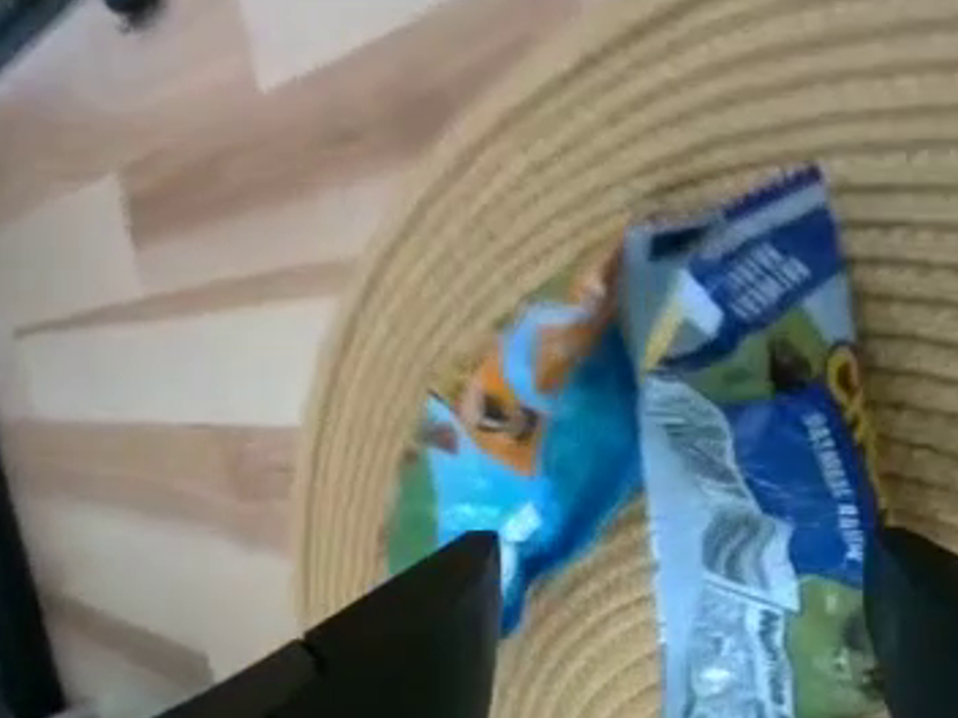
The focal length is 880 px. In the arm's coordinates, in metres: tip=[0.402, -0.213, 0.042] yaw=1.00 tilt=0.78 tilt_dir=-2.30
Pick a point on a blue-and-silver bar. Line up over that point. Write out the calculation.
Blue-and-silver bar: at (744, 439)
Where the gripper would land: (788, 527)
Gap right in the image ~ -0.007 m
Gap up in the image ~ 0.012 m
Image right, in the arm's axes = (cos(yaw), sin(yaw)) = (cos(1.00), sin(1.00)) = (0.540, 0.841)
Image up, in the arm's axes = (-sin(yaw), cos(yaw)) = (-0.841, 0.540)
Move = gap right * image right + gap up * image up = -0.007 * (0.540, 0.841) + 0.012 * (-0.841, 0.540) = (-0.014, 0.001) m
Target = tip + move = (0.402, -0.213) + (-0.014, 0.001) = (0.388, -0.212) m
Distance to move = sqrt((-0.014)**2 + 0.001**2) = 0.014 m
Already lined up (within 0.02 m)? 0.014 < 0.02, so yes
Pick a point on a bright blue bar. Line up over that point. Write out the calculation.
Bright blue bar: at (523, 452)
Where the gripper would land: (788, 527)
Gap right in the image ~ -0.049 m
Gap up in the image ~ 0.003 m
Image right, in the arm's axes = (cos(yaw), sin(yaw)) = (cos(1.00), sin(1.00)) = (0.540, 0.841)
Image up, in the arm's axes = (-sin(yaw), cos(yaw)) = (-0.841, 0.540)
Move = gap right * image right + gap up * image up = -0.049 * (0.540, 0.841) + 0.003 * (-0.841, 0.540) = (-0.029, -0.040) m
Target = tip + move = (0.402, -0.213) + (-0.029, -0.040) = (0.373, -0.253) m
Distance to move = sqrt((-0.029)**2 + (-0.040)**2) = 0.049 m
Already lined up (within 0.02 m)? 0.049 >= 0.02, so no
